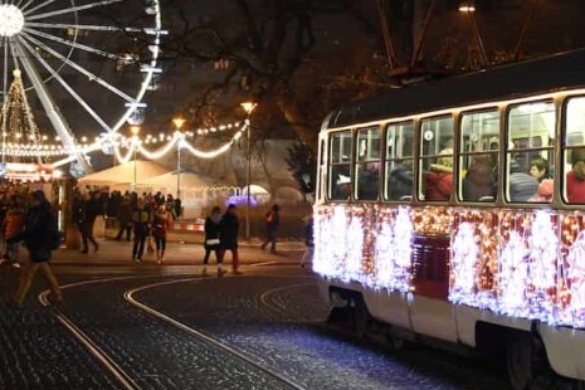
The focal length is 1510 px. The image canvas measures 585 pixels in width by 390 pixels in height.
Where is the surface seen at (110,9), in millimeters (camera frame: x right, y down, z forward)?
(-5135, -5235, 42909)

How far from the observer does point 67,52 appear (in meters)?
45.0

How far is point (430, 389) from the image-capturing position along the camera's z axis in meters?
14.6

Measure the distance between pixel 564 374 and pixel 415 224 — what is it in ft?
13.2

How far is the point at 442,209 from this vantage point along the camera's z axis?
15.4 metres

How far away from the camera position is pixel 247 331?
20109 mm

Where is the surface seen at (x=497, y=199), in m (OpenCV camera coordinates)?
(1.90, 0.04, 13.99)

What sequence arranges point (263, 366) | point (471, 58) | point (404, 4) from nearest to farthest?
point (263, 366) < point (471, 58) < point (404, 4)

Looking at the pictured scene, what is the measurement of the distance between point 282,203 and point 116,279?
36326 mm

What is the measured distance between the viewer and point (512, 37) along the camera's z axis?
142 feet

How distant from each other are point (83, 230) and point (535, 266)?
1241 inches

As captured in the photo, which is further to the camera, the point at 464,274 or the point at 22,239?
the point at 22,239

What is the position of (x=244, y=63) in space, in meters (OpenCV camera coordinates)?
(-1.33, -3.66, 42.20)

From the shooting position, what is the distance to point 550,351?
12.7 meters

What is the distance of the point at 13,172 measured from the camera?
68.2 metres

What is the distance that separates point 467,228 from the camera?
14.7 meters

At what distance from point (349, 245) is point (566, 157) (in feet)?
22.9

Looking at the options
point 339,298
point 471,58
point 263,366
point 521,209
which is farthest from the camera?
point 471,58

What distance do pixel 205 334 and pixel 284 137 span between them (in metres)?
53.6

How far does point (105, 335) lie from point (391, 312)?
3.94 metres

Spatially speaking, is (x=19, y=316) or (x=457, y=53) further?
(x=457, y=53)

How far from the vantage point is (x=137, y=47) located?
139 feet

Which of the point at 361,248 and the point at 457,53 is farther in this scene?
the point at 457,53
